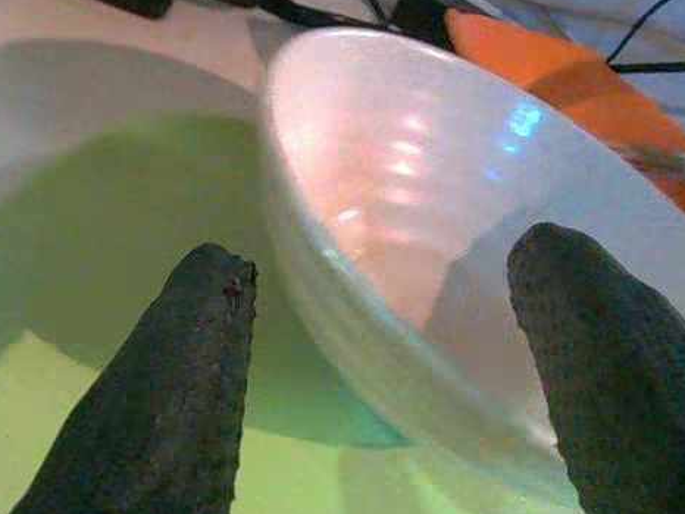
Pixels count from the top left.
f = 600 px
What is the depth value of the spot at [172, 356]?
About 7.0 cm from the camera.
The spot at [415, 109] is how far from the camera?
Estimated at 18.7 cm.
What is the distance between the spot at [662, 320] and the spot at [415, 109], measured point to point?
12.9 cm or so.
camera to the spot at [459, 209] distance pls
It's 20.9 cm away.
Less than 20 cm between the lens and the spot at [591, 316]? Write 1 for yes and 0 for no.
1
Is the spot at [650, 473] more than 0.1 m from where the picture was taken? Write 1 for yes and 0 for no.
0
